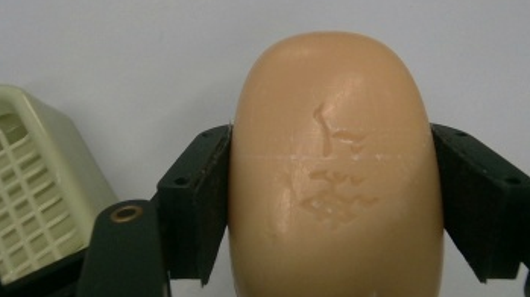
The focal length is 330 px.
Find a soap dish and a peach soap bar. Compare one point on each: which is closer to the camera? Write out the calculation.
Soap dish: pixel (43, 193), depth ≈ 15.1 cm
Peach soap bar: pixel (336, 205), depth ≈ 6.8 cm
Comparison: 6.8 < 15.1
Closer: peach soap bar
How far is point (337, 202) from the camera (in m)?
0.068
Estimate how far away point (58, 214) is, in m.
0.147
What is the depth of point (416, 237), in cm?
7.0
